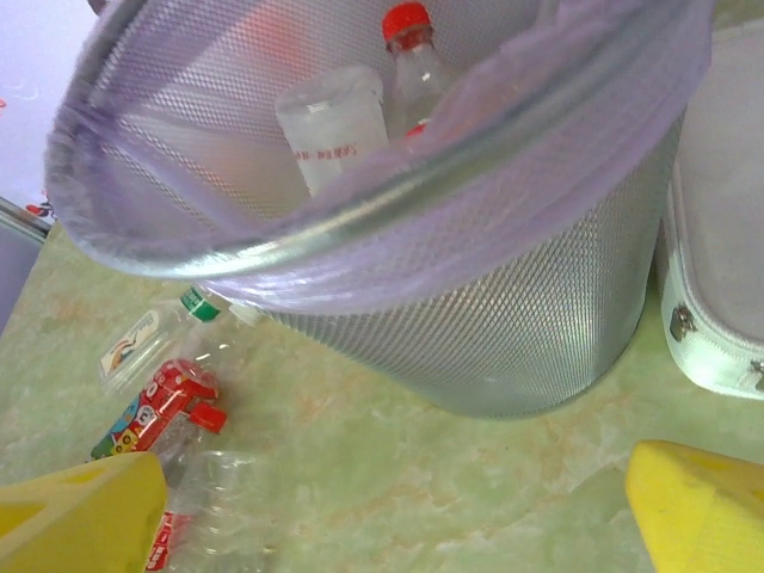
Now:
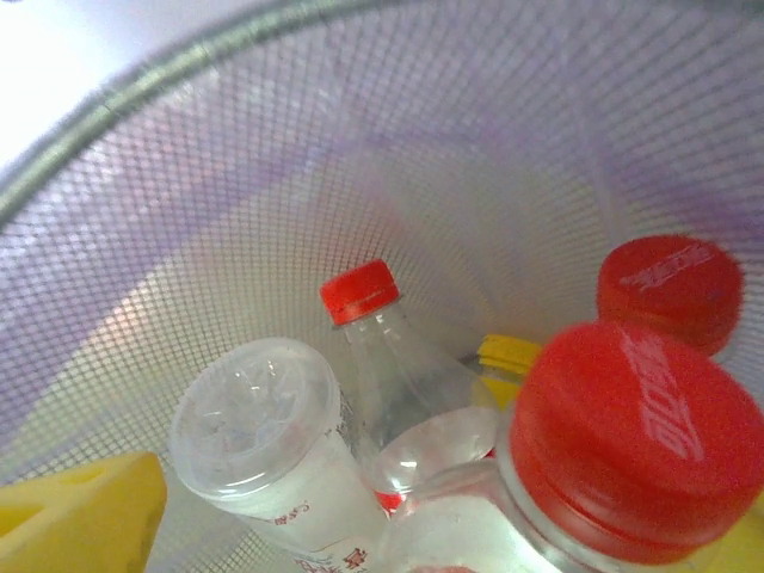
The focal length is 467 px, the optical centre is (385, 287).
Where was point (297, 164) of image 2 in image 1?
out of view
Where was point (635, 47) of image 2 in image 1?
out of view
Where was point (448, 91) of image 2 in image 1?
out of view
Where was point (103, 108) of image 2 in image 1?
out of view
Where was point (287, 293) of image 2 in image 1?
[359, 32]
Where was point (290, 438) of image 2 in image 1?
[353, 92]
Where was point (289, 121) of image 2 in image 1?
out of view
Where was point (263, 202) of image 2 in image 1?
out of view
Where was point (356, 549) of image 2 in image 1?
hidden
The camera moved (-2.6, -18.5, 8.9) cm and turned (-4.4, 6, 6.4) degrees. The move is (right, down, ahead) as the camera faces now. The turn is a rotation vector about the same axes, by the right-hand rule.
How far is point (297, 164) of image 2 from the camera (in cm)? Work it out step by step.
Match in image 1: out of view, so can't triangulate
Estimated depth: about 14.0 cm
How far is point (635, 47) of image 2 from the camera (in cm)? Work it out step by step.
Match in image 1: out of view, so can't triangulate
Estimated depth: about 8.2 cm
